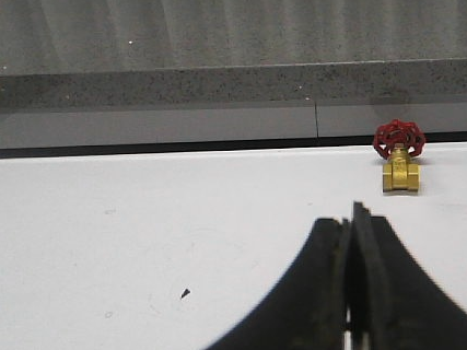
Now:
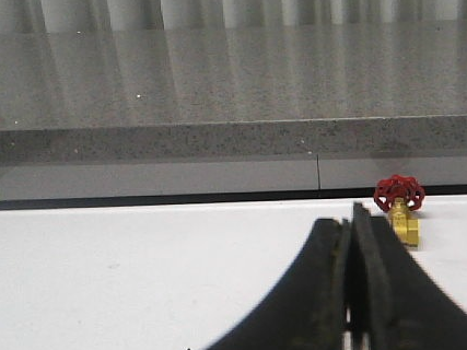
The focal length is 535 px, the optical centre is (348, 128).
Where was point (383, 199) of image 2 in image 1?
[383, 146]
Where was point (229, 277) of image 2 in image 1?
[226, 220]
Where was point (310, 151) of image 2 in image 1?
[307, 97]
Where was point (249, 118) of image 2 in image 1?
[245, 63]
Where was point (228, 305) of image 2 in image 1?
[226, 247]
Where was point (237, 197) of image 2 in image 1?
[234, 145]
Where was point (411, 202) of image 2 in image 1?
[411, 149]
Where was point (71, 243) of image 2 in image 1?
[66, 189]
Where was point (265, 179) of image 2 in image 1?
[262, 127]
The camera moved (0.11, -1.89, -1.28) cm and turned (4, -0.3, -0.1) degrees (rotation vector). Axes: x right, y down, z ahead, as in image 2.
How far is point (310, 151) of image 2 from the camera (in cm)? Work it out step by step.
Match in image 1: (307, 97)
Lens distortion: small
With the camera's turn undone = (307, 97) rotated by (-4, 0.3, 0.1) degrees = (310, 134)
Shift in y = 134 - 151 = -17 px
Pixels from centre = 134 - 128 = 6 px
Depth = (focal length * move down - pixels from centre * move ahead) / shift = (535 * (-1.89) - 6 * (-1.28)) / (-17) = (-1011.15 - (-7.68)) / (-17) = -1003.47 / (-17) = 59.0 cm
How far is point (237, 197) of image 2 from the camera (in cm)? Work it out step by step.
Match in image 1: (234, 145)
Lens distortion: small
With the camera's turn undone = (234, 145) rotated by (-4, 0.3, 0.1) degrees = (236, 182)
Shift in y = 182 - 197 = -15 px
Pixels from centre = 182 - 128 = 54 px
Depth = (focal length * move down - pixels from centre * move ahead) / shift = (535 * (-1.89) - 54 * (-1.28)) / (-15) = (-1011.15 - (-69.12)) / (-15) = -942.03 / (-15) = 62.8 cm
